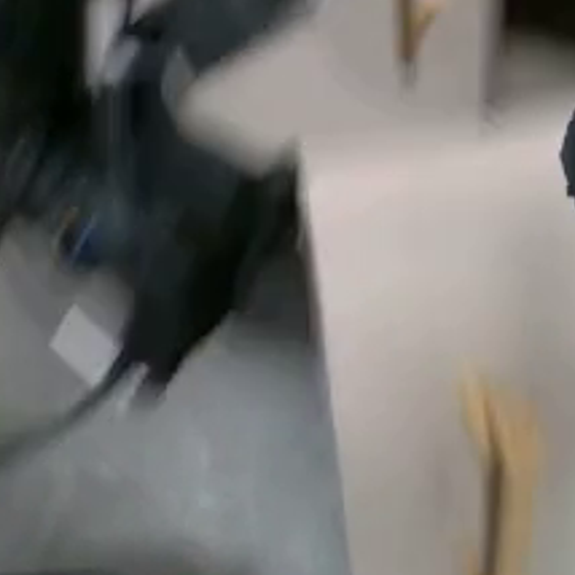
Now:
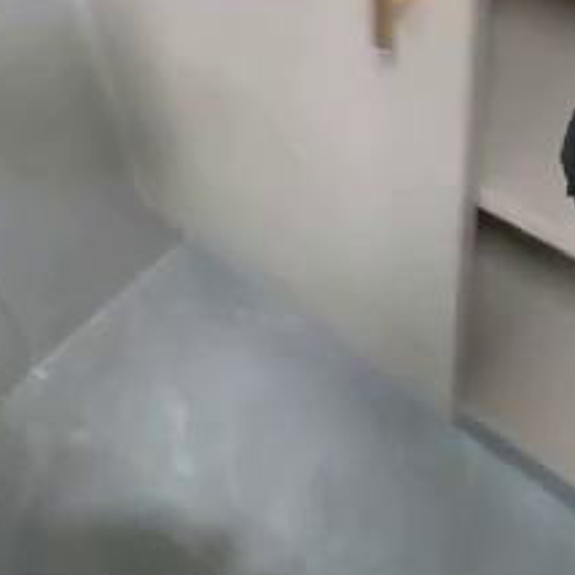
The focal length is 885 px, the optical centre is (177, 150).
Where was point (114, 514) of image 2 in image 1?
[137, 543]
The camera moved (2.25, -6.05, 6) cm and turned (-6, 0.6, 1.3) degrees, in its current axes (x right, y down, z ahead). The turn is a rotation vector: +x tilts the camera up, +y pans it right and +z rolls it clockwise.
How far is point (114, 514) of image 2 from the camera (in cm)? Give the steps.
In image 1: (137, 543)
Lens distortion: small
With the camera's turn undone = (137, 543) rotated by (6, -0.6, -1.3) degrees = (137, 438)
Disparity in y = 438 - 514 = -76 px
Pixels from centre = 438 - 150 = 288 px
Depth = (focal length * move down - pixels from centre * move ahead) / disparity = (885 * (-6.05) - 288 * 6) / (-76) = (-5354.25 - 1728) / (-76) = -7082.25 / (-76) = 93.2 cm
